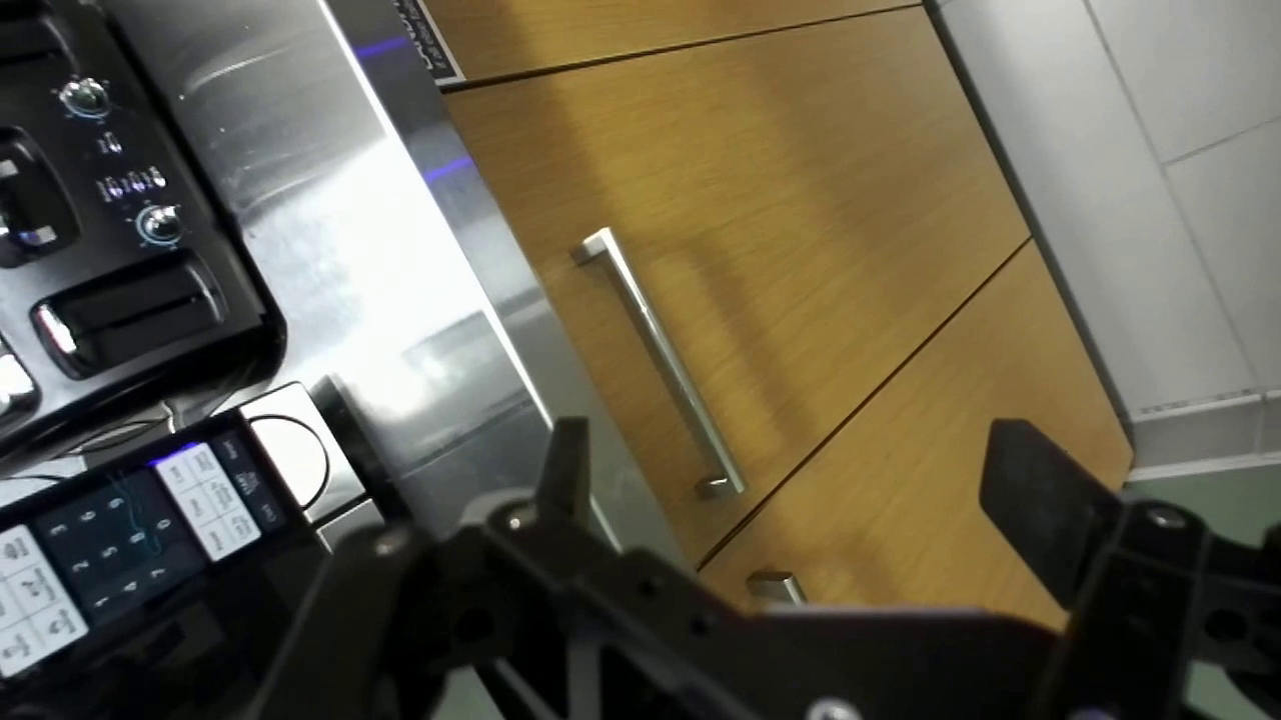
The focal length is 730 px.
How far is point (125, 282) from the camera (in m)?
0.481
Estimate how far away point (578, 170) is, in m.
0.459
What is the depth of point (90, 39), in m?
0.500
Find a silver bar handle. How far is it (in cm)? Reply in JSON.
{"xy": [772, 583], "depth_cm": 44.6}
